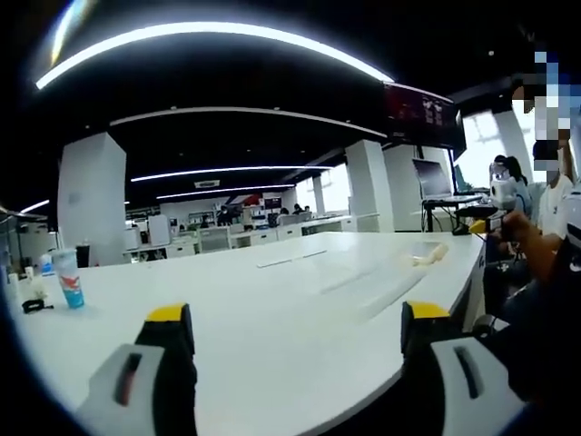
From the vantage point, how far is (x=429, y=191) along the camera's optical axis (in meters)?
0.833

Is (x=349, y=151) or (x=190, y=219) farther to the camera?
(x=190, y=219)

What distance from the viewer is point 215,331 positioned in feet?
0.769

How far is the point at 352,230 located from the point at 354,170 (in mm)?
2023

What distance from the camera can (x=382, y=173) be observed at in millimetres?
4368

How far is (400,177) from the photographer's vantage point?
4.482 metres

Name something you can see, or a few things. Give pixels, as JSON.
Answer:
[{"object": "person", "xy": [553, 207]}]

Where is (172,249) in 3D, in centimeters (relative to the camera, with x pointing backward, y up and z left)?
(-203.5, -39.3, 153.2)

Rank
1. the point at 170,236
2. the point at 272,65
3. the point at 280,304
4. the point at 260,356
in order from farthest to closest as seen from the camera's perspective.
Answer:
1. the point at 170,236
2. the point at 272,65
3. the point at 280,304
4. the point at 260,356

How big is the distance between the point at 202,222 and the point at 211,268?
4.958m

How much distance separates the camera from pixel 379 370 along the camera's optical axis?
0.127 meters

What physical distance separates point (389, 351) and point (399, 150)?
543.6 cm

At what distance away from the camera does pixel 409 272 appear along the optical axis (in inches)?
14.34

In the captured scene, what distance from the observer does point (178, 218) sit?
5.119 meters

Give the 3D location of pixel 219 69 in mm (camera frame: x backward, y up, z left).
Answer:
(-1687, 1826, 930)

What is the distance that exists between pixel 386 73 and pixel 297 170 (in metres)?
3.986

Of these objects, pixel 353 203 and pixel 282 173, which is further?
pixel 282 173

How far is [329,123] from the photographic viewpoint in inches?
144.04
